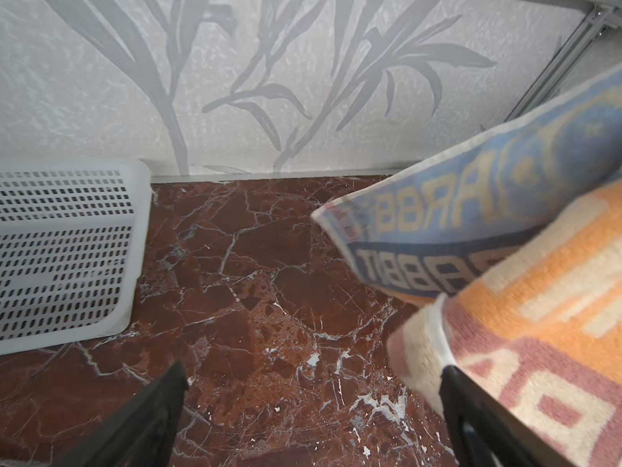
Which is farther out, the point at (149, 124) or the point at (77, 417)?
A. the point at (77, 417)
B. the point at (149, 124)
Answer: B
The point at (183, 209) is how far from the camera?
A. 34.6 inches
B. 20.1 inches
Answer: B
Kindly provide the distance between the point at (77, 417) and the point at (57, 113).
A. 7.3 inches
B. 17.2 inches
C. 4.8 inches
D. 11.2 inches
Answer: B
